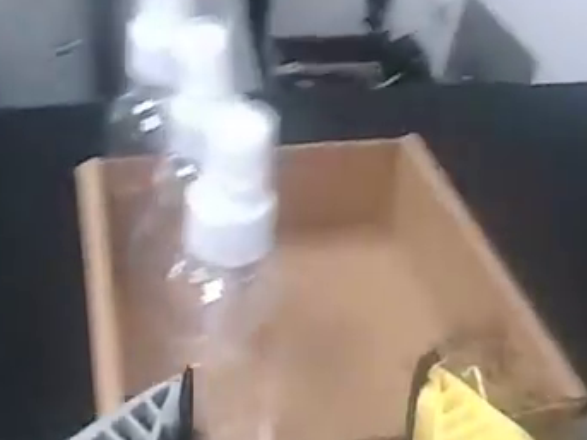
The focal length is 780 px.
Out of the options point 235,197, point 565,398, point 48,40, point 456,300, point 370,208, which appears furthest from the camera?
point 48,40

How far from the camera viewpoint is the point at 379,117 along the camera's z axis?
18.52 inches

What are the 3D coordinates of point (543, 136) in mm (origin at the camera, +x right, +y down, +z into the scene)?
(149, -50, 471)

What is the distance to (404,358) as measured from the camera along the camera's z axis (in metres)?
0.33

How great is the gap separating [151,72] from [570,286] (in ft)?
0.74

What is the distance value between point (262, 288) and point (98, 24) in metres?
0.48

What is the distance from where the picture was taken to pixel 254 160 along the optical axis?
0.20 m

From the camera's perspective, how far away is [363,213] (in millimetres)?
400

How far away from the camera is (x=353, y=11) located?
72.42 inches

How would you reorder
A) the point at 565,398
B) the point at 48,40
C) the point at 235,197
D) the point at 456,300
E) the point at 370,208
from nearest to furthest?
the point at 235,197
the point at 565,398
the point at 456,300
the point at 370,208
the point at 48,40

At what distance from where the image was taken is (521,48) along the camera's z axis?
4.138 ft

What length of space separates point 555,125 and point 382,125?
0.11 m

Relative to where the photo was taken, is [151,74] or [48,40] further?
[48,40]

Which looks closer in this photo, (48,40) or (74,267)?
(74,267)

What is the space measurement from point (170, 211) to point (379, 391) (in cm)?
11.1

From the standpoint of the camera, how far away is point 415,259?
0.38 metres

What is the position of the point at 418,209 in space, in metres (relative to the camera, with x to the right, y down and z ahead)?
(0.059, -0.005, 0.370)

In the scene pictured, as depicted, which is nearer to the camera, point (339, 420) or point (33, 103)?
point (339, 420)

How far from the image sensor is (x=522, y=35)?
1.25 metres

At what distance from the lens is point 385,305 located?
13.97 inches

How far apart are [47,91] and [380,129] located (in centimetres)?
33.3

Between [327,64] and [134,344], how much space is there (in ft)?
5.00

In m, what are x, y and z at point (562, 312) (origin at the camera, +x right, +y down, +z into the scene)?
(0.123, 0.043, 0.360)
